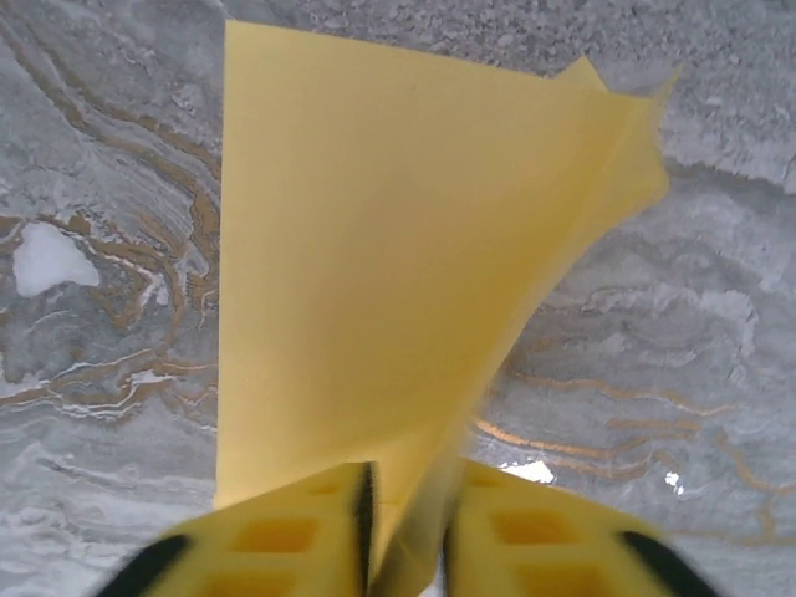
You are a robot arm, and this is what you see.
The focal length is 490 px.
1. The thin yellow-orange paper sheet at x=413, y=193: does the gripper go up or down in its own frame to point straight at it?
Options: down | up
up
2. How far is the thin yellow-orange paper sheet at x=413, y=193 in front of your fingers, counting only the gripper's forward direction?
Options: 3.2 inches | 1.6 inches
1.6 inches
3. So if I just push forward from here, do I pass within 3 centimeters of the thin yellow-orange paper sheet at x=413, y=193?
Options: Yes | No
No
